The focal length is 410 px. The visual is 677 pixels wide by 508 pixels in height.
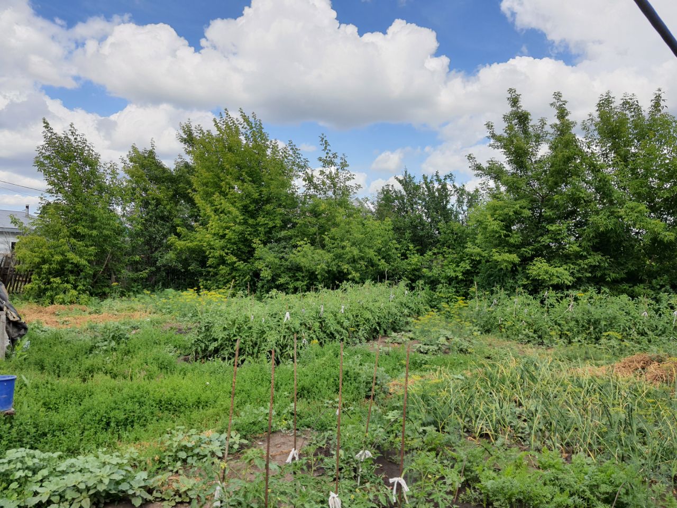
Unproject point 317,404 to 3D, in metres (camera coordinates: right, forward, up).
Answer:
(-0.21, 4.06, -1.50)

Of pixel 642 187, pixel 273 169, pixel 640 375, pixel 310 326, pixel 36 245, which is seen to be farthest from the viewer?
pixel 273 169

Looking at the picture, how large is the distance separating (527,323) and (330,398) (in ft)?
16.0

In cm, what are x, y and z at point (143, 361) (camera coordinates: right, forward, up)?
(-251, 523, -138)

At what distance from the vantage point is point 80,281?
39.4 feet

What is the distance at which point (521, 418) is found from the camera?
3574 mm

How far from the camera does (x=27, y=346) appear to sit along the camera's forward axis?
5641mm

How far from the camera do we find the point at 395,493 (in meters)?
2.31

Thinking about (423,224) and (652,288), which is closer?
(652,288)

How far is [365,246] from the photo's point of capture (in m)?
11.7

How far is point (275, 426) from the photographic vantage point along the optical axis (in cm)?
361

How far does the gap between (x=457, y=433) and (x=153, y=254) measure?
49.2 feet

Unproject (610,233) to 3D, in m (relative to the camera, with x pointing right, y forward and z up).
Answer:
(6.35, 9.53, 0.49)

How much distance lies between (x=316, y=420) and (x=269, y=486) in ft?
3.88

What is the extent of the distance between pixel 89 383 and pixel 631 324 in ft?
26.9

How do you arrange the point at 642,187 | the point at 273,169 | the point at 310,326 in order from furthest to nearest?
the point at 273,169 → the point at 642,187 → the point at 310,326

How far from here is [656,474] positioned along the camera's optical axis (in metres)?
2.74

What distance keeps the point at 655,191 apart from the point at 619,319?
4.06m

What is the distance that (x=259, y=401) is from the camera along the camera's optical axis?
13.4ft

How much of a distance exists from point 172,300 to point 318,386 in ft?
25.4

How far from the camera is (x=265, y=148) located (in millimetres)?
14711

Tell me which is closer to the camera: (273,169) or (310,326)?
(310,326)

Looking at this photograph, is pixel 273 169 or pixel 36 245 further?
pixel 273 169
